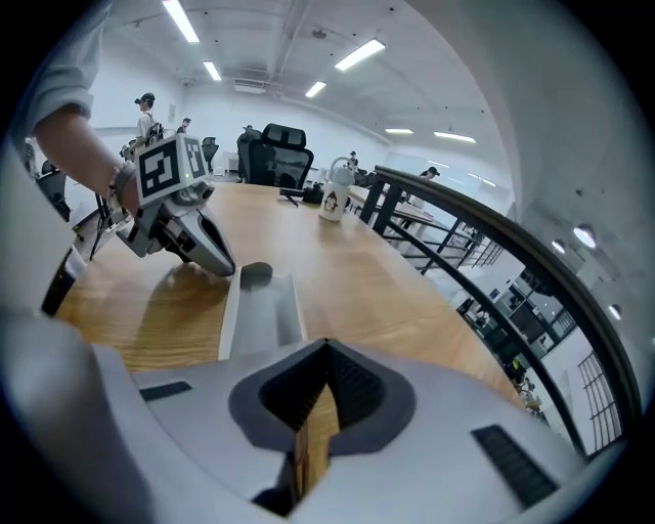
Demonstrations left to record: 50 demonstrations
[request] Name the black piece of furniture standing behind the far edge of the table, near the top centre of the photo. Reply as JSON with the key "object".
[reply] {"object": "office chair"}
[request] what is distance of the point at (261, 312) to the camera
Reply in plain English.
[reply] 18.8 cm.
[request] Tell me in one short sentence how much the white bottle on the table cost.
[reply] I can't tell the bottle's price from the photo.
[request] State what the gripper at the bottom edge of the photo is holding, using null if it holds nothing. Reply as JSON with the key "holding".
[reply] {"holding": null}
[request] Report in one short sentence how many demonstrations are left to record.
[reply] There are 50 demonstrations left to record.
